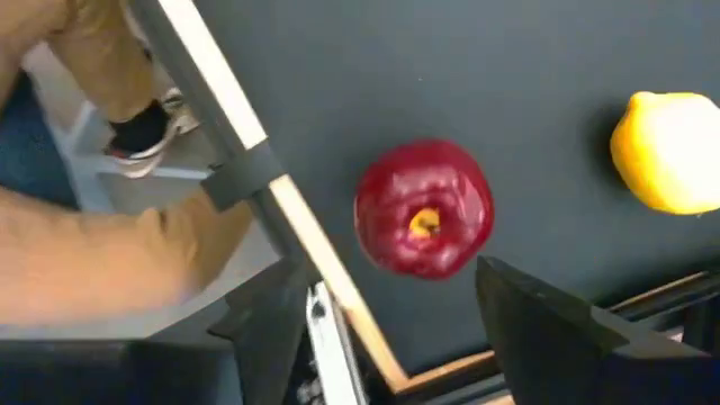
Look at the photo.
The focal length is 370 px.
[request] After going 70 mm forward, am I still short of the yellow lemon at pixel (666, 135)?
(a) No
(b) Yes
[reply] (b) Yes
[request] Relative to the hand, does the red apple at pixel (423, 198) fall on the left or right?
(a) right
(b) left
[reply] (a) right
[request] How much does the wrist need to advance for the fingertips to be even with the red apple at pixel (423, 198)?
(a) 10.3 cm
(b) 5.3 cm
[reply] (b) 5.3 cm
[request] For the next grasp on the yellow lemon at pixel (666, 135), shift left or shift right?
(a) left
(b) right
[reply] (b) right
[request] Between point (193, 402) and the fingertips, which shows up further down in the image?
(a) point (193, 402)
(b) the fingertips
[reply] (a) point (193, 402)
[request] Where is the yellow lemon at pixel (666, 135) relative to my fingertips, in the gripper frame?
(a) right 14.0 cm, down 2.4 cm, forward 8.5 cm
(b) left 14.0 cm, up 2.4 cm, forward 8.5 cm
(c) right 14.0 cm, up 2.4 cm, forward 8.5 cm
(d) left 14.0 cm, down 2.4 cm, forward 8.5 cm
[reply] (c) right 14.0 cm, up 2.4 cm, forward 8.5 cm
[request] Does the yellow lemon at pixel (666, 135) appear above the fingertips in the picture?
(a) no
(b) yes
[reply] (b) yes
